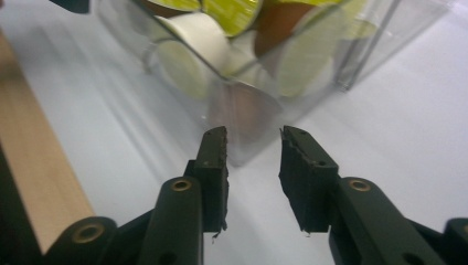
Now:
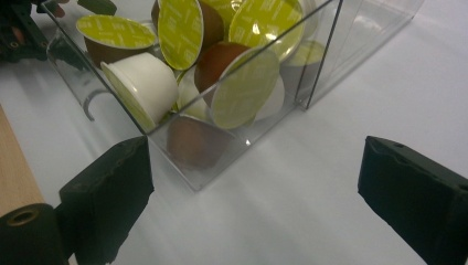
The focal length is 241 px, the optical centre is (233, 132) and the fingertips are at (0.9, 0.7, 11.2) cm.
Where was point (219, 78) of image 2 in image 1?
[293, 33]
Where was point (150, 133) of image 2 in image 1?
[228, 78]
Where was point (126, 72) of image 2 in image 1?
[183, 27]
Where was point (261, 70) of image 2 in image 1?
[329, 31]
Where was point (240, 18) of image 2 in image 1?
out of view
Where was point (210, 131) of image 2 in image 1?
[262, 100]
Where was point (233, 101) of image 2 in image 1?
[299, 62]
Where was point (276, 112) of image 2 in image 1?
[319, 89]
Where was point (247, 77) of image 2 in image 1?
[317, 37]
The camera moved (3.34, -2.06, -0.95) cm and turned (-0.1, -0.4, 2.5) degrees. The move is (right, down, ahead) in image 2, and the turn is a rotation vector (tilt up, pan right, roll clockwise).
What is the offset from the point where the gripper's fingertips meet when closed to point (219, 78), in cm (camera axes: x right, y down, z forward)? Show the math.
Same point in image 1: (293, 33)
Lens distortion: small
With the camera's turn undone = (293, 33) rotated by (0.1, 0.4, -2.5) degrees = (290, 30)
Shift in x = 290 − 219 = 71 px
Pixels from centre = 290 − 233 = 57 px
Depth = (focal length × move right − pixels from centre × move ahead) / shift = (241 × 3.34 − 57 × (-0.95)) / 71 = (804.94 − (-54.15)) / 71 = 859.09 / 71 = 12.1 cm
Right of the camera = (x − centre x) × depth / focal length = (219 − 233) × 12.1 / 241 = -0.7 cm
Down from the camera = (y − centre y) × depth / focal length = (78 − 132) × 12.1 / 241 = -2.7 cm
Offset = (right, down, depth) − fingertips = (-0.7, -2.7, 12.1) − (0.9, 0.7, 11.2) = (-1.6, -3.4, 0.9) cm
Between the fingers? no
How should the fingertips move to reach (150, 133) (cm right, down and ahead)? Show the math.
Same point in image 1: (228, 78)
Lens distortion: small
With the camera's turn undone = (228, 78) rotated by (0.1, 0.4, -2.5) degrees = (227, 78)
Shift in x = 227 − 150 = 77 px
Pixels from centre = 227 − 233 = -6 px
Depth = (focal length × move right − pixels from centre × move ahead) / shift = (241 × 3.34 − (-6) × (-0.95)) / 77 = (804.94 − 5.7) / 77 = 799.24 / 77 = 10.4 cm
Right of the camera = (x − centre x) × depth / focal length = (150 − 233) × 10.4 / 241 = -3.6 cm
Down from the camera = (y − centre y) × depth / focal length = (133 − 132) × 10.4 / 241 = 0.0 cm
Offset = (right, down, depth) − fingertips = (-3.6, 0.0, 10.4) − (0.9, 0.7, 11.2) = (-4.5, -0.7, -0.8) cm
Between the fingers? maybe
